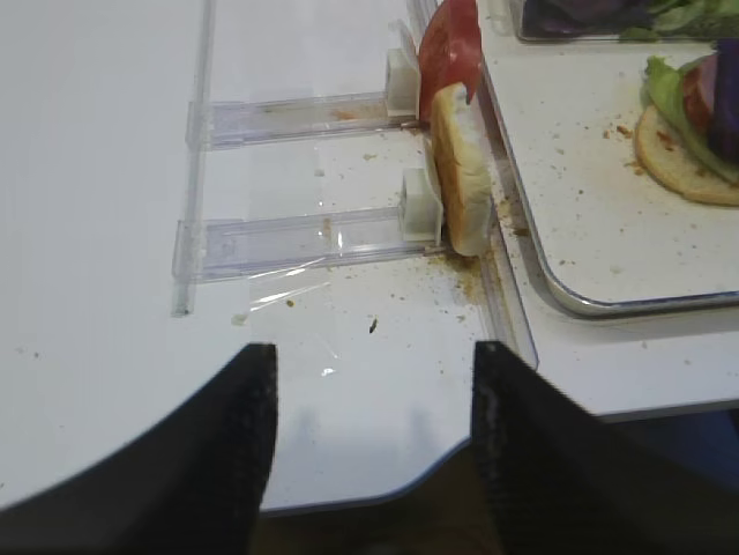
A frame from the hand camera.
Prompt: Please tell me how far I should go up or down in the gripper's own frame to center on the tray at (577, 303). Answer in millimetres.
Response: The gripper should go 62 mm down.

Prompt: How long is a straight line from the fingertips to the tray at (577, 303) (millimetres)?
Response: That's about 201 mm.

